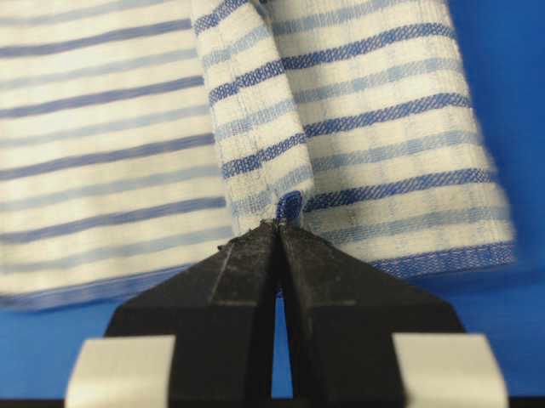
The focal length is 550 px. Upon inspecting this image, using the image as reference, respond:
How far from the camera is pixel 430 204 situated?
0.674ft

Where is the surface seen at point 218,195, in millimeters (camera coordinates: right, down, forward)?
(-20, -7, 218)

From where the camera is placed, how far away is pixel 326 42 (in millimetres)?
224

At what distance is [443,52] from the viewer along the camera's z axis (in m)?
0.213

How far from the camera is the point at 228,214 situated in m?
0.216

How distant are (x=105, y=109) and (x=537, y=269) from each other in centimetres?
18.4

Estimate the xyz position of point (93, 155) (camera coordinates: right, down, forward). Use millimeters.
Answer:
(-72, -23, 225)

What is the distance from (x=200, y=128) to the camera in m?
0.225

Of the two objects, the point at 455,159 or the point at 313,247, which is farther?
the point at 455,159

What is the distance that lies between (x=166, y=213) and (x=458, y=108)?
119 mm

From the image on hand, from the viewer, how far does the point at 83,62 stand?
9.25 inches

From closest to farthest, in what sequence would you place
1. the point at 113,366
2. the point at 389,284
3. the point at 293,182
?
the point at 113,366
the point at 389,284
the point at 293,182

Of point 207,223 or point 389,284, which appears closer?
point 389,284

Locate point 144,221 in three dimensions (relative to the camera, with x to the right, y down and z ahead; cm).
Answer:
(-4.9, 0.4, 21.8)

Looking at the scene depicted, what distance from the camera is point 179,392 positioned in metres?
0.077

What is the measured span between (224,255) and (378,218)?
4.00 inches

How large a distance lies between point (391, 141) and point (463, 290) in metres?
0.064

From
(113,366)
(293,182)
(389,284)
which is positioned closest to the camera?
(113,366)

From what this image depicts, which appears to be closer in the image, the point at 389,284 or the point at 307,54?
the point at 389,284

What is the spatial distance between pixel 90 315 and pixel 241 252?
11.8 centimetres

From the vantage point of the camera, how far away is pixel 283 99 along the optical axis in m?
0.189

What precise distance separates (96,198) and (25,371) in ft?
0.238

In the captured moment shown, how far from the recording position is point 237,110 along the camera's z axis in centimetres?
19.4
